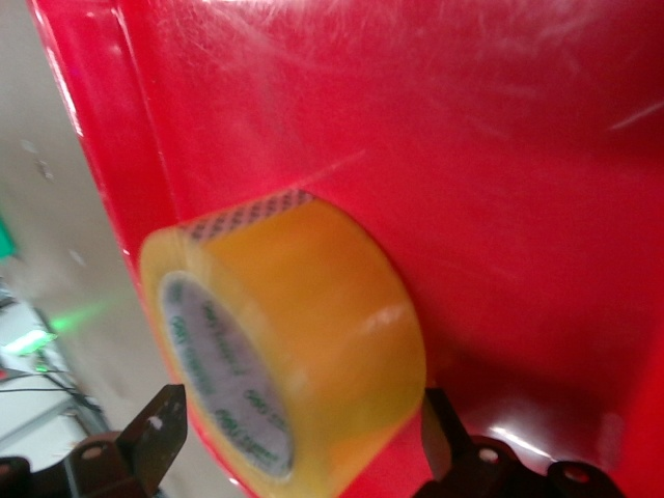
Which one's nearer, pixel x=213, y=346 or the tape at x=310, y=342?
Answer: the tape at x=310, y=342
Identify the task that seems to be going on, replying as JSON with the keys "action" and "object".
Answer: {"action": "picking up or putting down", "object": "roll of tape"}
Which is further off, pixel x=147, y=86 or pixel x=352, y=164?
Answer: pixel x=147, y=86
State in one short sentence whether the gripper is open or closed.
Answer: The gripper is open, with its two fingers spread apart.
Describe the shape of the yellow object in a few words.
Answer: A short, wide hollow cylinder
Length of the straight line joining the tape at x=310, y=342 and pixel x=147, y=86?
Answer: about 159 mm
For this image, determine the depth of pixel x=1, y=190.
Answer: about 645 mm
